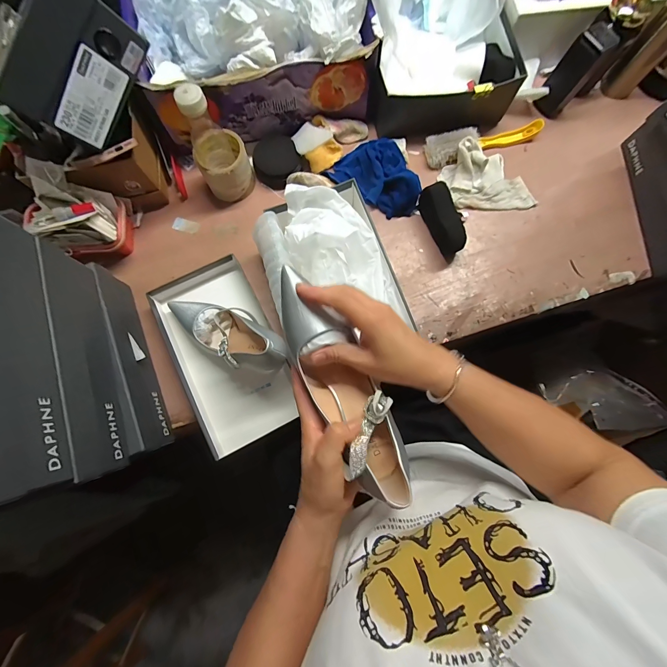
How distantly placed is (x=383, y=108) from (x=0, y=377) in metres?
0.680

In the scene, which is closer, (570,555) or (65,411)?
(570,555)

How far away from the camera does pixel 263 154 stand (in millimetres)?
595

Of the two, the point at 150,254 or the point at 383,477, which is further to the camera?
the point at 150,254

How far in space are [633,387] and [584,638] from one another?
3.065 feet

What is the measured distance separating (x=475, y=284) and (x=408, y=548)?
454 millimetres

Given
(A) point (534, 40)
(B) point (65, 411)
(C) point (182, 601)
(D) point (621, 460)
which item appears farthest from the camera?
(C) point (182, 601)

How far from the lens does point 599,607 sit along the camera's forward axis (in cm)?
17.2

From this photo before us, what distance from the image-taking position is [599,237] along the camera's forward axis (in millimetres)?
577

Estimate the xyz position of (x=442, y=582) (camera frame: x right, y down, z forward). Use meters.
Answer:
(0.078, 0.178, 0.222)

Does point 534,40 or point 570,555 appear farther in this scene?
point 534,40

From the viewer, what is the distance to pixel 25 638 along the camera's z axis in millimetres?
778

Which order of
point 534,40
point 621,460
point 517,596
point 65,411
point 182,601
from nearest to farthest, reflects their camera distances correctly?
point 517,596 < point 621,460 < point 65,411 < point 534,40 < point 182,601

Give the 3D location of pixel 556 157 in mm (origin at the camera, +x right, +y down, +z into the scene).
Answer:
(431, -341, 603)

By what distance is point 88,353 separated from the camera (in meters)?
0.401

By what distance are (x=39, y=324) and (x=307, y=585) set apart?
15.54 inches

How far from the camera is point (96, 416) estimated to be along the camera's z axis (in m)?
0.376

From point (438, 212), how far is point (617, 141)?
1.424 ft

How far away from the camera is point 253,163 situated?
0.599 m

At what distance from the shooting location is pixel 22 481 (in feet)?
0.890

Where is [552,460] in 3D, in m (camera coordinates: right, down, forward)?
(0.204, 0.119, 0.292)

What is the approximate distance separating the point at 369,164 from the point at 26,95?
0.481 m

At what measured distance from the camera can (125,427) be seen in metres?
0.429
